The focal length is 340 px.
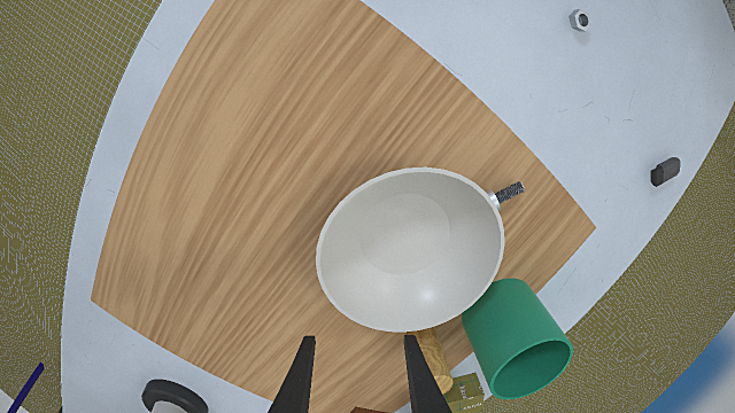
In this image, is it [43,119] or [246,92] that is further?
[43,119]

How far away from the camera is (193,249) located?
0.850 feet

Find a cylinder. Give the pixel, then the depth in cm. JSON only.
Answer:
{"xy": [434, 357], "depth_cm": 26.6}

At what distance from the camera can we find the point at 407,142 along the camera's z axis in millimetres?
238

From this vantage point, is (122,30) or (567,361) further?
(122,30)

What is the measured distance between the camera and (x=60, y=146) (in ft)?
3.318

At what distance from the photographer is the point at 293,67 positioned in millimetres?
211

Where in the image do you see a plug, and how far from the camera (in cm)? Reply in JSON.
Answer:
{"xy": [665, 171], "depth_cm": 25.3}

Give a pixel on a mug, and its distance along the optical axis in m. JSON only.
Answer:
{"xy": [512, 332], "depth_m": 0.238}

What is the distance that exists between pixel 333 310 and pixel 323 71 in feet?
0.654

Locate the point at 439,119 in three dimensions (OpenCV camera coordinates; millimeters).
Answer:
(51, -62, 233)

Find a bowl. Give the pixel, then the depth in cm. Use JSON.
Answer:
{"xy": [410, 249], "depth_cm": 26.9}

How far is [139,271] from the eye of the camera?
26.4cm

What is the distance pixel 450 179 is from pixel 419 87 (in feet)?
0.220

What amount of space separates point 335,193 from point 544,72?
18.6 centimetres

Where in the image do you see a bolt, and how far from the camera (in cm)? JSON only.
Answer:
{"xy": [505, 194], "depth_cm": 24.6}

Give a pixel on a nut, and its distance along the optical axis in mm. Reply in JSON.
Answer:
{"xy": [575, 20], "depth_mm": 198}

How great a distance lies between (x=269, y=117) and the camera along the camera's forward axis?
0.223 meters

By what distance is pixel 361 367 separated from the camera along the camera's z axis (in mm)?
328

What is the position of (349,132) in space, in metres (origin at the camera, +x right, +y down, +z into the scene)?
(-0.012, -0.051, 0.232)

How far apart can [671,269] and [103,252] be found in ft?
8.624

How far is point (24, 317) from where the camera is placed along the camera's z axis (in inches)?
53.63

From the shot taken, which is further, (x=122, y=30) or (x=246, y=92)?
(x=122, y=30)
